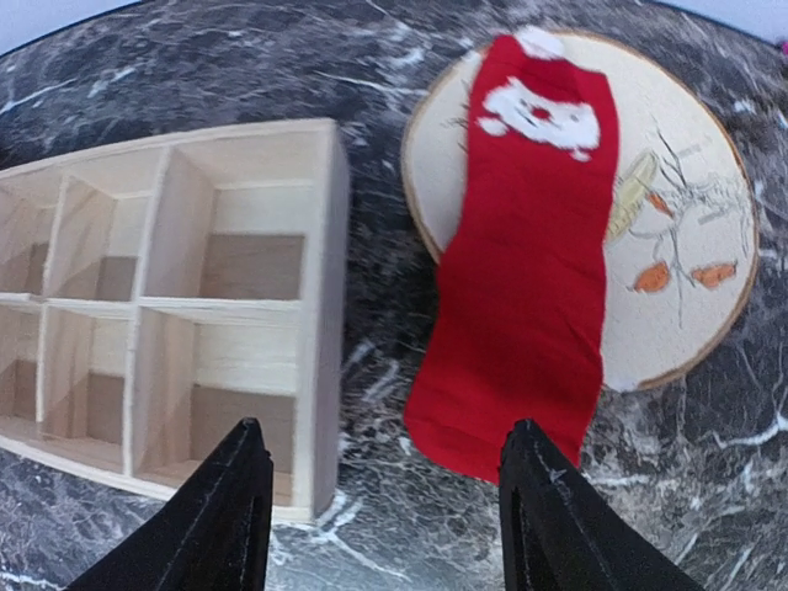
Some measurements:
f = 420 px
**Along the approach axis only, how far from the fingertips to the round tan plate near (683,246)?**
About 12.2 centimetres.

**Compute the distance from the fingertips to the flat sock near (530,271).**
About 11.8 centimetres.

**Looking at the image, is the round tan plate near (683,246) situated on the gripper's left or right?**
Right.

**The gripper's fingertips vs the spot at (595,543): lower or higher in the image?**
Higher.

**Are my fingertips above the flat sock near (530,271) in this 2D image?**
No.

